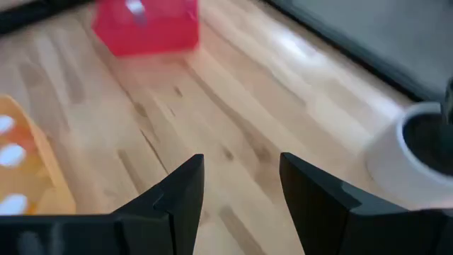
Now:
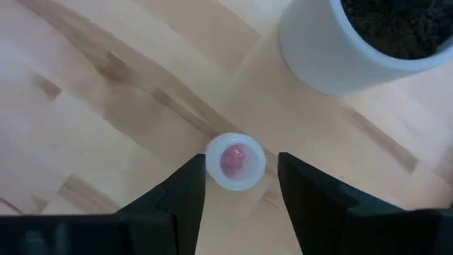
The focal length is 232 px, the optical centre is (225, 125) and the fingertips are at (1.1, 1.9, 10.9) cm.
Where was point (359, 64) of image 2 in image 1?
[423, 182]
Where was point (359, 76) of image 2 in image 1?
[424, 188]
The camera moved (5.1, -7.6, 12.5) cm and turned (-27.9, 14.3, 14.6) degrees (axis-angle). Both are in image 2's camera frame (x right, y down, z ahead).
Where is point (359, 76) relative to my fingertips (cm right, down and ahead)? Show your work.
Same point in image 1: (424, 188)
Lens distortion: small
Without the rotation = (424, 188) rotated by (27.9, -14.3, -14.6) degrees = (339, 33)
Parallax in y = 33 - 76 = -43 px
Pixels from centre = 33 - 125 = -92 px
Depth = (focal length · move down - pixels from centre · move ahead) / parallax = (232 · (-7.6) - (-92) · 12.5) / (-43) = (-1763.2 - (-1150)) / (-43) = -613.2 / (-43) = 14.3 cm
Right of the camera = (x - centre x) · depth / focal length = (359 - 225) · 14.3 / 232 = 8.3 cm
Down from the camera = (y - centre y) · depth / focal length = (76 - 125) · 14.3 / 232 = -3.0 cm
Offset = (right, down, depth) - fingertips = (8.3, -3.0, 14.3) - (1.1, 1.9, 10.9) = (7.2, -4.9, 3.4) cm
Between the fingers? no
